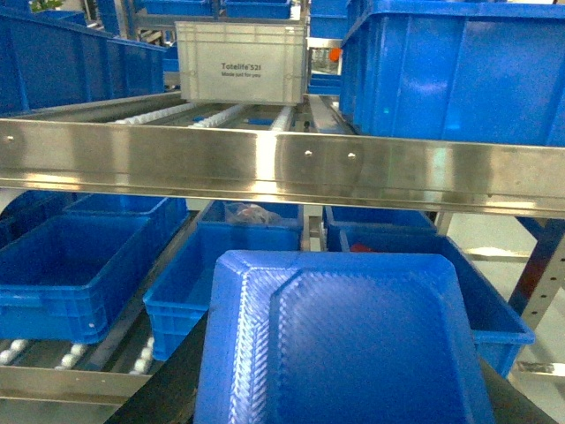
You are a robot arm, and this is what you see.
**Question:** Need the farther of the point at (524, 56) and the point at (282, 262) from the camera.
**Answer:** the point at (524, 56)

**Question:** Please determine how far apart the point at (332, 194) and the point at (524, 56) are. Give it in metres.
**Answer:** 0.284 meters

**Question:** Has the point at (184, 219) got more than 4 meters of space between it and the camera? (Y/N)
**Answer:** N

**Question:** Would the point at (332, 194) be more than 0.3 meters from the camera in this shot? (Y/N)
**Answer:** Y

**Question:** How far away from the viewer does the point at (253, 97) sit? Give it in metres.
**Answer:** 1.089 meters

